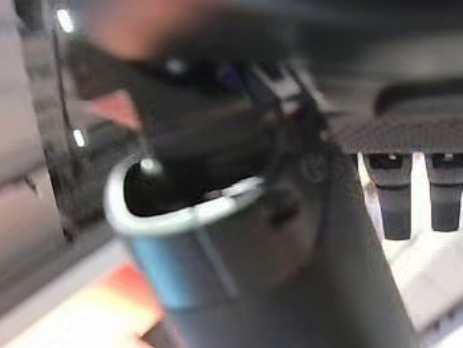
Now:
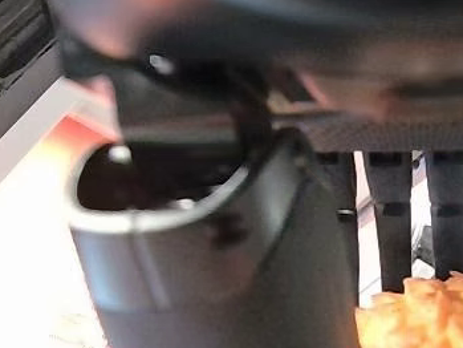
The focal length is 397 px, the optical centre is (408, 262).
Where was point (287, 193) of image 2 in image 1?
moved
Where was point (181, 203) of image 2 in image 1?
moved
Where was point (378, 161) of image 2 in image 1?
on the gripper
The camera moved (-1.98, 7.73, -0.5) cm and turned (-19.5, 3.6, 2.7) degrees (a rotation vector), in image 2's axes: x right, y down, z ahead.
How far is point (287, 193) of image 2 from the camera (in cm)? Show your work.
In image 1: it moved, so can't triangulate
Estimated depth ≈ 5.1 cm
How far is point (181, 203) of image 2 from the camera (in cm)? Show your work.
In image 1: it moved, so can't triangulate
Estimated depth ≈ 5.1 cm
